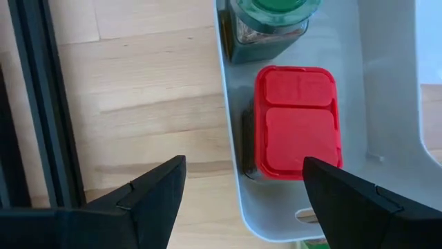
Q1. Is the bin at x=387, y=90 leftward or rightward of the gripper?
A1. Right, I think.

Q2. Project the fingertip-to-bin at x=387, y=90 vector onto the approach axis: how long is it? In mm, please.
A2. About 86 millimetres, forward only.

